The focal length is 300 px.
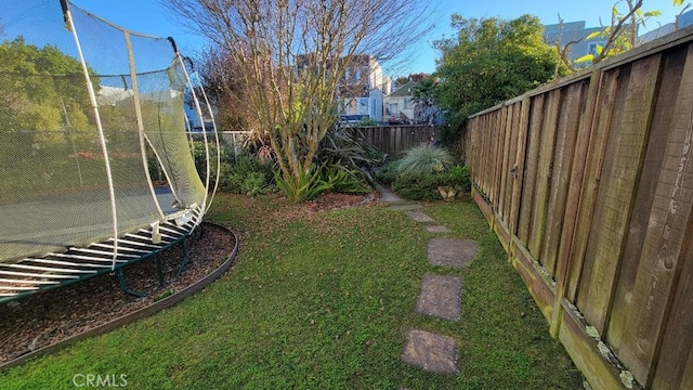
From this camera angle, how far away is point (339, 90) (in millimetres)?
5973

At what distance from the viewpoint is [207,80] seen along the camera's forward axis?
11.1 meters

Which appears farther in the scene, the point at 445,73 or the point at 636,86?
the point at 445,73

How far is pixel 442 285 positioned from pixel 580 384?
3.78 ft

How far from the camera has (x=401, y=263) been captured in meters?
3.10

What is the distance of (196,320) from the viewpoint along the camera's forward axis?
7.47ft

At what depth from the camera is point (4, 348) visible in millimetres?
2018

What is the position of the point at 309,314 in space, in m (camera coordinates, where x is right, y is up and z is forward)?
(-0.29, -0.92, 2.30)

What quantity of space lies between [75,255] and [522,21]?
12893 millimetres

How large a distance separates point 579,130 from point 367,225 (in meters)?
2.90

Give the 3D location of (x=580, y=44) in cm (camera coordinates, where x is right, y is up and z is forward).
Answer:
(1457, 932, 1862)

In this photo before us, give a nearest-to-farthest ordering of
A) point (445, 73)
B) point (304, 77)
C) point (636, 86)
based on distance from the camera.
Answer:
point (636, 86) < point (304, 77) < point (445, 73)

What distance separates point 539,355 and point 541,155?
4.80 feet

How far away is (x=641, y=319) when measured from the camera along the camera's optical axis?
1.18m

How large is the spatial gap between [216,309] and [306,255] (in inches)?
46.7

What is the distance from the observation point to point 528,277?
241cm

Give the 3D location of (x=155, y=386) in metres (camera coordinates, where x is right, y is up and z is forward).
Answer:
(-1.07, -1.07, 1.68)

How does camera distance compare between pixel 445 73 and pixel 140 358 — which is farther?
pixel 445 73

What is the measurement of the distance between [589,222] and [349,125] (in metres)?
6.99

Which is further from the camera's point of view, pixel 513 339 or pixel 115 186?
pixel 115 186

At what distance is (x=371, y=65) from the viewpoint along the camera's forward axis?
238 inches

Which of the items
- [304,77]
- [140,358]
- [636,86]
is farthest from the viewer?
[304,77]

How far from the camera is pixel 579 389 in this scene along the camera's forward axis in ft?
5.06
